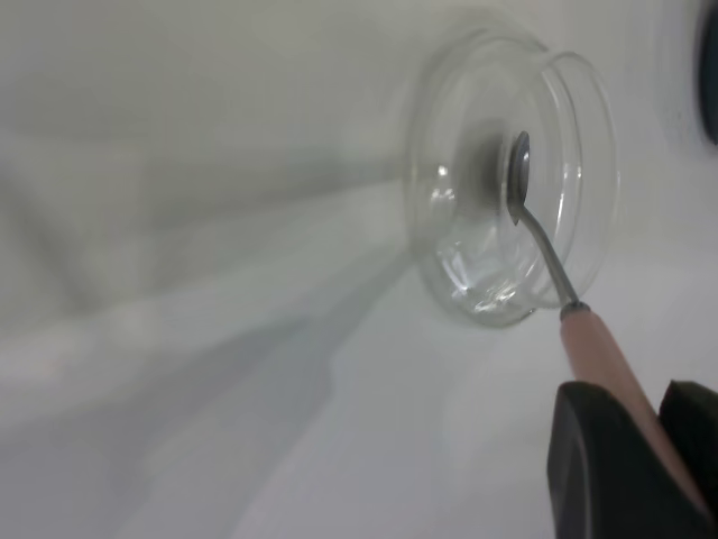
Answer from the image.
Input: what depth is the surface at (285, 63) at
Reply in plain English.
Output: The distance from the camera to the surface at (285, 63) comes out to 0.159 m.
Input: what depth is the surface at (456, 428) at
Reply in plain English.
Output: The distance from the camera to the surface at (456, 428) comes out to 0.224 m.
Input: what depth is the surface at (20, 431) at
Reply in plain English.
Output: The distance from the camera to the surface at (20, 431) comes out to 0.123 m.
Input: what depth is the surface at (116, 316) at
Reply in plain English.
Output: The distance from the camera to the surface at (116, 316) comes out to 0.134 m.
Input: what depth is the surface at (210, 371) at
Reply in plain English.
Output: The distance from the camera to the surface at (210, 371) comes out to 0.151 m.
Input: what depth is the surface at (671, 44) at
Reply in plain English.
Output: The distance from the camera to the surface at (671, 44) comes out to 0.331 m.
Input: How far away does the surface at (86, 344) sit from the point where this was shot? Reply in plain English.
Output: The surface at (86, 344) lies at roughly 0.130 m from the camera.
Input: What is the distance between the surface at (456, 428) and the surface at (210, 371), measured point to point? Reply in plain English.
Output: Between the surface at (456, 428) and the surface at (210, 371), the distance is 0.101 m.
